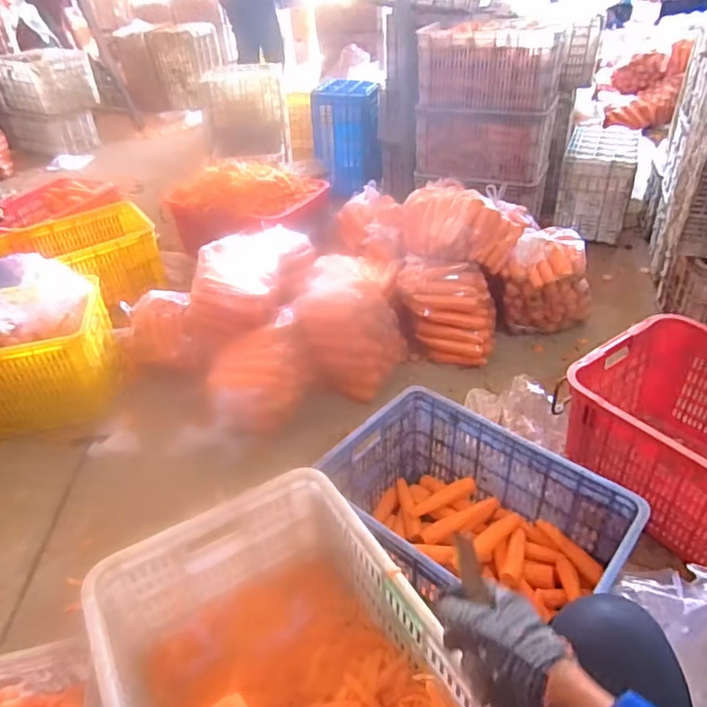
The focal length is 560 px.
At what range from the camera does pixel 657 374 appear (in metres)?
1.473

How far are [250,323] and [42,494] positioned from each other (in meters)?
0.714

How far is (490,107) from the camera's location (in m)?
2.237

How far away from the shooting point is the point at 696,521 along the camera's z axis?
1.112 m

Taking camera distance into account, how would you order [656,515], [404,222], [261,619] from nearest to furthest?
[261,619], [656,515], [404,222]

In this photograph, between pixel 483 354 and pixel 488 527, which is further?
pixel 483 354

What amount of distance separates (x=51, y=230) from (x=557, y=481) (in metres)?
2.087

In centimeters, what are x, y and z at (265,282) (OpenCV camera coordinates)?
(-26.7, -21.5, 169.3)

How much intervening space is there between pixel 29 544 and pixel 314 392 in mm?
816

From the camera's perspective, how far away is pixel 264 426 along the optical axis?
1.619 m

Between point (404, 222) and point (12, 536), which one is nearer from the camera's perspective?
point (12, 536)

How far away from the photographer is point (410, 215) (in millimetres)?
1961

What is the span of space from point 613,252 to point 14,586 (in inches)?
95.28

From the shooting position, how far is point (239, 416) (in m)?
1.606

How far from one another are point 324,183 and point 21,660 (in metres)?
2.001

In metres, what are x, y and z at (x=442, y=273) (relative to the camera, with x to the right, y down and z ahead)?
(0.283, -0.254, 1.775)

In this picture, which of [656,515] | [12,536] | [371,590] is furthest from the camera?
[12,536]

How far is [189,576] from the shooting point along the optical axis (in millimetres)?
1015

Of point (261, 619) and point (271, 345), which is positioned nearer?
point (261, 619)

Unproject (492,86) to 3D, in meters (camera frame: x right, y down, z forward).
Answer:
(0.550, -1.055, 2.199)

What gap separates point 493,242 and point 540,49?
2.912ft

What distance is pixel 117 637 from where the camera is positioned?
94.4 centimetres

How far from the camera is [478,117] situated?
7.433 ft
